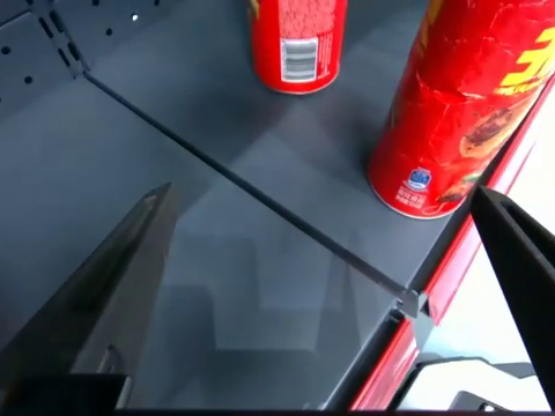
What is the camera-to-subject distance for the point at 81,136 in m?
0.27

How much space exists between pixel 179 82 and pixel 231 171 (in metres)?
0.09

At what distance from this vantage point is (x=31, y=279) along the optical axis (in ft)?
0.72

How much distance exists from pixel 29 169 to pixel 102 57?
0.364 feet

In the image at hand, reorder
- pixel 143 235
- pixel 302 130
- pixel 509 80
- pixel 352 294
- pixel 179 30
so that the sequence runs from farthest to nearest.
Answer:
1. pixel 179 30
2. pixel 302 130
3. pixel 352 294
4. pixel 509 80
5. pixel 143 235

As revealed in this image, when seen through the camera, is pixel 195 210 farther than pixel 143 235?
Yes

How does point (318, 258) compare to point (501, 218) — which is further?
point (318, 258)

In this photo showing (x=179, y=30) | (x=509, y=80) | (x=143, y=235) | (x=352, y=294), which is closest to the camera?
(x=143, y=235)

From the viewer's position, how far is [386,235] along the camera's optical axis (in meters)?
0.23

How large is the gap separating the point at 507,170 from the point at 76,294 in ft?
0.87

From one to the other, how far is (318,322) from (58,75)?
0.26 m

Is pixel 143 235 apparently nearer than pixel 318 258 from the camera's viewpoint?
Yes

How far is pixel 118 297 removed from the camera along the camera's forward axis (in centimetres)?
8.6

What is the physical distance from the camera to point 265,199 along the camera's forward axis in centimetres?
24.5

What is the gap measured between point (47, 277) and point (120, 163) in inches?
3.26

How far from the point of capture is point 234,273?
0.722 feet

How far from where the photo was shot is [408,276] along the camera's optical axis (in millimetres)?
214

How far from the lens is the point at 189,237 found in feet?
0.76

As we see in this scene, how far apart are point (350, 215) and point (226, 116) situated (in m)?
0.12

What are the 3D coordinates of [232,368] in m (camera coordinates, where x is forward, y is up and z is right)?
(0.195, -0.082, -0.022)

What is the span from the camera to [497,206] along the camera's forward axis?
0.11 m

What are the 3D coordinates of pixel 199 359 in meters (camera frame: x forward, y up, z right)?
(0.197, -0.078, -0.040)

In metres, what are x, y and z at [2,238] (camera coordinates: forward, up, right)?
(0.234, -0.018, -0.160)
